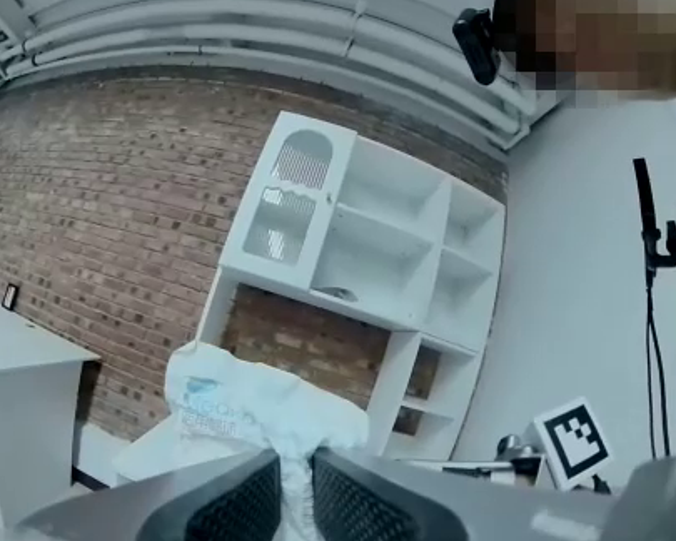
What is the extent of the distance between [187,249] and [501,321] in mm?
1588

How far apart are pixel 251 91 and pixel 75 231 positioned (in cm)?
123.2

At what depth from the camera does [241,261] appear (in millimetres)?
750

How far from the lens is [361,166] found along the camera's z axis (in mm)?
1097

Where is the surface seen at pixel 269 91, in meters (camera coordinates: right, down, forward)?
(-0.343, -1.049, 1.312)

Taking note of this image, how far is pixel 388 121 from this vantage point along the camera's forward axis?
1.410 m

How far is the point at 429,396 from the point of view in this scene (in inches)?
40.44

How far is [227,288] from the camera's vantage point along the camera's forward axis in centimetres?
86.7

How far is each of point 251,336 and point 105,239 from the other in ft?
2.915

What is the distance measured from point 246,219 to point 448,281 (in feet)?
2.963

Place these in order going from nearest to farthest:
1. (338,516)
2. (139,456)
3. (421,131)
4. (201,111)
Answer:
(338,516)
(139,456)
(201,111)
(421,131)

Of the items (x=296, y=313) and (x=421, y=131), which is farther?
(x=421, y=131)

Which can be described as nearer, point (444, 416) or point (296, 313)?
point (444, 416)

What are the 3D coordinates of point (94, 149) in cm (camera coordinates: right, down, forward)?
(-132.4, -78.4, 100.7)

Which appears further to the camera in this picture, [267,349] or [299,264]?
[267,349]

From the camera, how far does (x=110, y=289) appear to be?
88.5 cm

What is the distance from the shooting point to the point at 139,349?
86.1cm

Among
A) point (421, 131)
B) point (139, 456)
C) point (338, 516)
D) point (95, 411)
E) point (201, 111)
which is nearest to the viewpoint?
point (338, 516)

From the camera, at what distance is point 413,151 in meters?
1.393

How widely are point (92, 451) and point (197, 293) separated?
3.205 feet

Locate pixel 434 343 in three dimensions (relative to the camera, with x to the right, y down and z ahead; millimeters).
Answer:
(352, 247, 872)

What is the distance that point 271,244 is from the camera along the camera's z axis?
792 mm

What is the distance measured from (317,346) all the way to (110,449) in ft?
3.715
